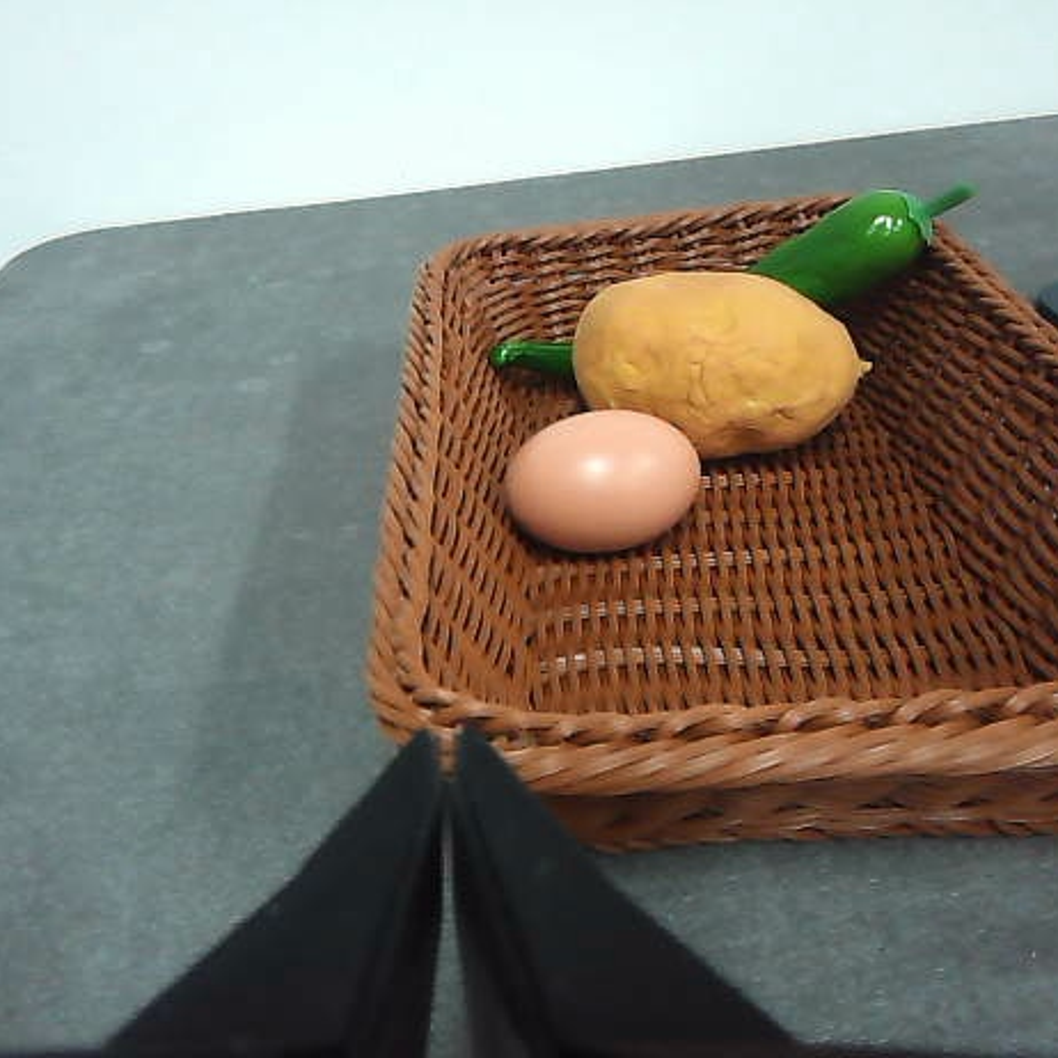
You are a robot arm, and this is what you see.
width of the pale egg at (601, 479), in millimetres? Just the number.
60

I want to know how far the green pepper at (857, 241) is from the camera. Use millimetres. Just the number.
367

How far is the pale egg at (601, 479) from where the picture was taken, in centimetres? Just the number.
30.6

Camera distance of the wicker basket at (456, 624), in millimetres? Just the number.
254

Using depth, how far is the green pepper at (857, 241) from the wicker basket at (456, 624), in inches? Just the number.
8.6

